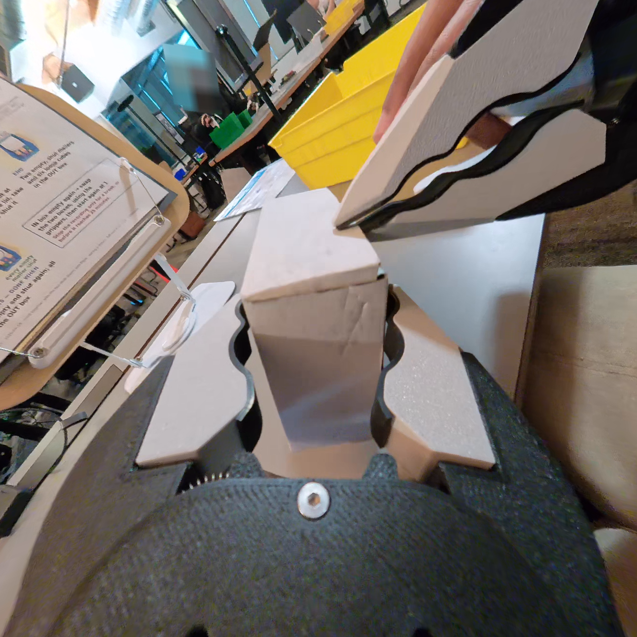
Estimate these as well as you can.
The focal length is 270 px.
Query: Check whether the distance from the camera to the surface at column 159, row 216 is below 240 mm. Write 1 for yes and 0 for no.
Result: 0
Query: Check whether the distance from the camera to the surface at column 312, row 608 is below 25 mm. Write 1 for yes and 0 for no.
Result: 0
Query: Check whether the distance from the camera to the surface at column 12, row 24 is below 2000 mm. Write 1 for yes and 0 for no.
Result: 0
